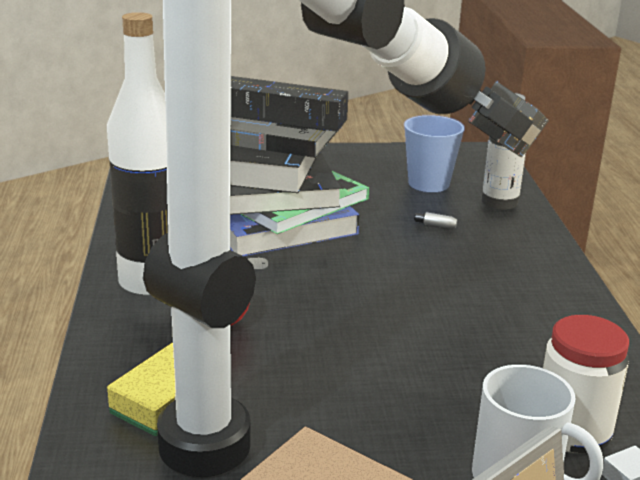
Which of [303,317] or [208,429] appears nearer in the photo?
[208,429]

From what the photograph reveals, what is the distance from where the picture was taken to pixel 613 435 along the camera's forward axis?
0.878 meters

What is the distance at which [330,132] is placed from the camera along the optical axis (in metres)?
1.214

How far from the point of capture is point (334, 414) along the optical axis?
0.893 metres

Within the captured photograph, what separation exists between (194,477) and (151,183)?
1.095ft

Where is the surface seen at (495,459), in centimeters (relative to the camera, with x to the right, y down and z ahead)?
(14.3, 17.9, 78.7)

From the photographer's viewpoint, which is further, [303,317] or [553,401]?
[303,317]

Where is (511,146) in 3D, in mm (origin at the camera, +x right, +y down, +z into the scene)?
(208, -102, 1050)

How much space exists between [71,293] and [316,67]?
1.619 meters

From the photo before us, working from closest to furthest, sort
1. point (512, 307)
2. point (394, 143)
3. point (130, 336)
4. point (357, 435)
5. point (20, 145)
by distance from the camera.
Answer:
point (357, 435), point (130, 336), point (512, 307), point (394, 143), point (20, 145)

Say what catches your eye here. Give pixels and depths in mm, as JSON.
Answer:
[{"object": "plug", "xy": [436, 220], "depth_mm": 1232}, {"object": "mug", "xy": [527, 400], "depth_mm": 832}]

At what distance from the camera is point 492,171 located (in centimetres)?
127.7

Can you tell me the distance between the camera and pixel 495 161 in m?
1.268

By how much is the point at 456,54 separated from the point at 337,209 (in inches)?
13.76

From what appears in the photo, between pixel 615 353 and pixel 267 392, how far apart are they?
0.322 meters

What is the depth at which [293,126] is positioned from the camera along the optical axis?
1194 mm

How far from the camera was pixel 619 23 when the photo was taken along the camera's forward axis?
4898 millimetres

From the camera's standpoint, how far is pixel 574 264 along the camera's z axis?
1.163 m
